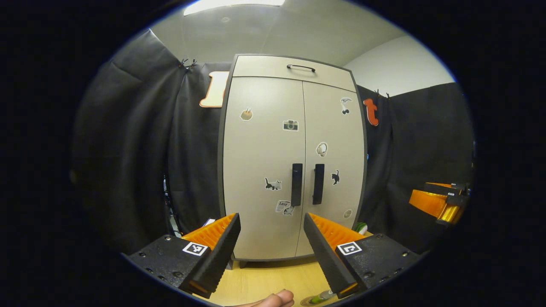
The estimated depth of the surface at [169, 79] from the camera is 20.3 inches.
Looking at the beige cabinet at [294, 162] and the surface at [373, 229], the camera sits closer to the beige cabinet at [294, 162].
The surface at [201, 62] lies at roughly 26.7 inches from the camera.
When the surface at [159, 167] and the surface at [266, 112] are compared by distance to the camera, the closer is the surface at [266, 112].
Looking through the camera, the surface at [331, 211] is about 15.5 inches away.
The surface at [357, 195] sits 16.0 inches from the camera.
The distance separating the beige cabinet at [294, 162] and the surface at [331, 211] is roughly 9.3 inches.
